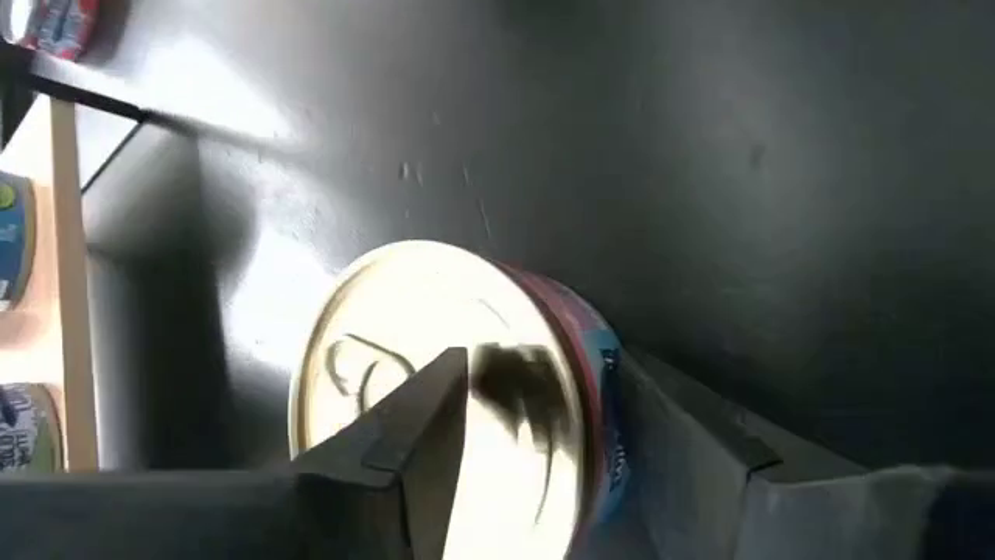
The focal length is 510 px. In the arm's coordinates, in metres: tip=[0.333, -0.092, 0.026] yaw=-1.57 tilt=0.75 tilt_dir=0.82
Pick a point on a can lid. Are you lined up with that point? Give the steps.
Can lid: at (443, 305)
Spot straight below the gripper: (547, 373)
Gap right in the image ≈ -0.018 m
Gap up in the image ≈ 0.014 m
Image right, in the arm's axes = (cos(yaw), sin(yaw)) = (cos(-1.57), sin(-1.57)) = (0.001, -1.000)
Image up, in the arm's axes = (-sin(yaw), cos(yaw)) = (1.000, 0.001)
Move = gap right · image right + gap up · image up = -0.018 · (0.001, -1.000) + 0.014 · (1.000, 0.001) = (0.014, 0.018) m
Goal = tip + move = (0.333, -0.092) + (0.014, 0.018) = (0.347, -0.074) m
Length of the move = √(0.014² + 0.018²) = 0.023 m
Lined up (within 0.02 m)? 0.023 ≥ 0.02, so no
